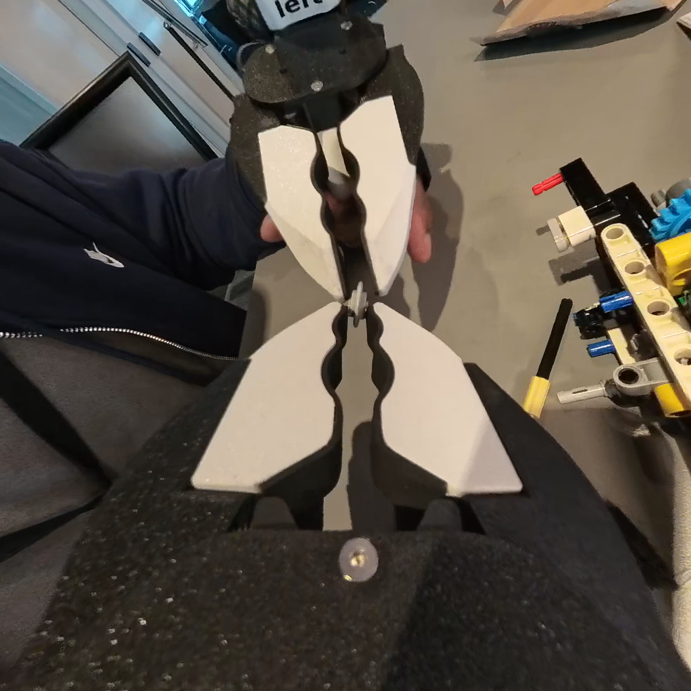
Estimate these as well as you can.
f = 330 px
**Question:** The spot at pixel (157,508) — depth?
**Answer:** About 62 mm from the camera.

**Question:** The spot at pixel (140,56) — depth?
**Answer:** About 2411 mm from the camera.

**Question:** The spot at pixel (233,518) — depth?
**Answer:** About 61 mm from the camera.

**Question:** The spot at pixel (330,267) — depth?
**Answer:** About 131 mm from the camera.

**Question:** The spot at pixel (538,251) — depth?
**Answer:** About 166 mm from the camera.

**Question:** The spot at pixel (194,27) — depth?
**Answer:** About 3222 mm from the camera.

